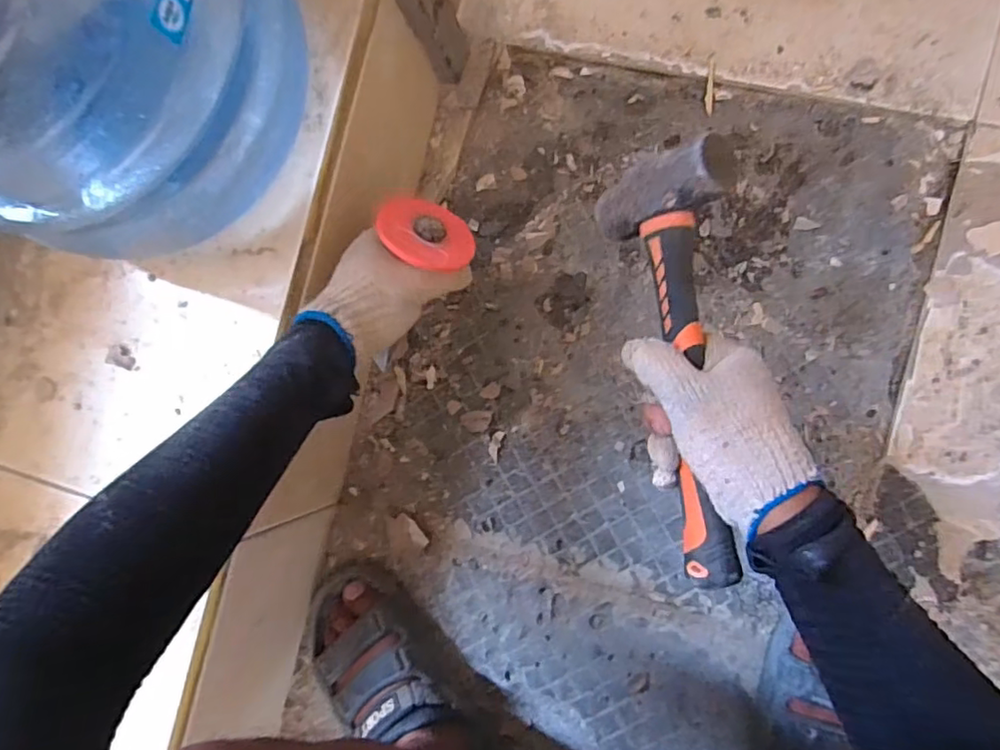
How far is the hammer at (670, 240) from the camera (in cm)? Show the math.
Opposite edges: (696, 136), (701, 587)
Physical size across the view ≈ 29.5 cm
Size in pixels = √((701 - 696)² + (587 - 136)²) = 451 px
Focal length ≈ 580 px
Distance from the camera = focal length · physical size / size in pixels = 580 · 29.5 / 451 = 37.9 cm
